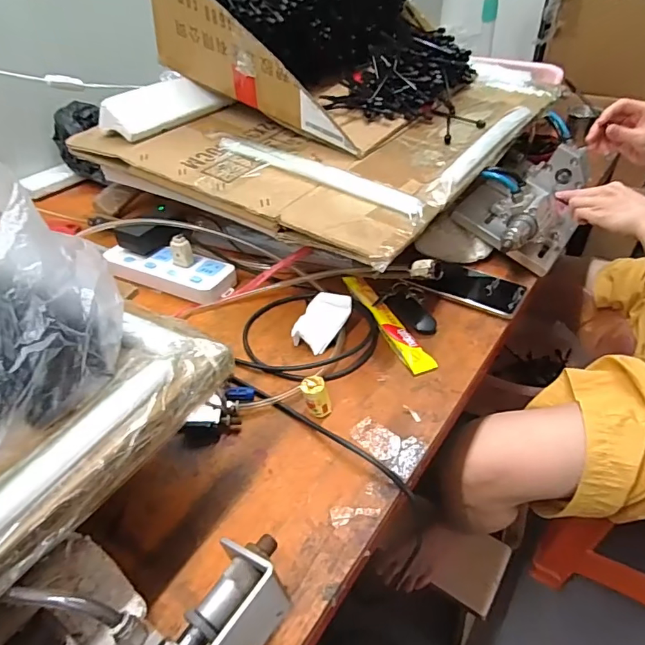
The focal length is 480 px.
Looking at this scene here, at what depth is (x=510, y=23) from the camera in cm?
212.5

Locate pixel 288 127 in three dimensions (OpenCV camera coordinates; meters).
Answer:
(-0.053, -0.303, 0.740)

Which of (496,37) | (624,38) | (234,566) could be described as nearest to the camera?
(234,566)

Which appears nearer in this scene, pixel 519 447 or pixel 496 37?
pixel 519 447

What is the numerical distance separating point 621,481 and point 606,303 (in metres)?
0.433

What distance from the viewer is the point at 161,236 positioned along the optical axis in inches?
27.87

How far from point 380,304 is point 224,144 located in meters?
0.335

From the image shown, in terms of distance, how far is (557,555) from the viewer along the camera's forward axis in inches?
38.79

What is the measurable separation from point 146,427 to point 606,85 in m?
2.041

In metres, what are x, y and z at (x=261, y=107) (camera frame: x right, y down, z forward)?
(-0.094, -0.332, 0.735)

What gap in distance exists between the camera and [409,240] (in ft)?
1.772

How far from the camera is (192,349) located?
1.261 ft

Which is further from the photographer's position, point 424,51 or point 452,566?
point 452,566

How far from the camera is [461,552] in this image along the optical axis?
893mm

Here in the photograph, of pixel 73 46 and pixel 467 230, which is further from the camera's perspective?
pixel 73 46

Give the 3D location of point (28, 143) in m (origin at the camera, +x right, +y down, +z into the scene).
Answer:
(-0.587, -0.358, 0.952)

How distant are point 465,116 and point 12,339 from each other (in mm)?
741

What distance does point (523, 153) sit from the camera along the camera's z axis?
0.846 m

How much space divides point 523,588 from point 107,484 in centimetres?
100.9

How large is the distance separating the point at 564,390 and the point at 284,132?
0.576 m

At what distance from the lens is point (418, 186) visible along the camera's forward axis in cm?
61.9

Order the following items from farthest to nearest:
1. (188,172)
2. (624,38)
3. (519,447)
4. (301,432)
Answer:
(624,38) > (188,172) > (519,447) > (301,432)

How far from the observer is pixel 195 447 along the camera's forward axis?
0.480 metres
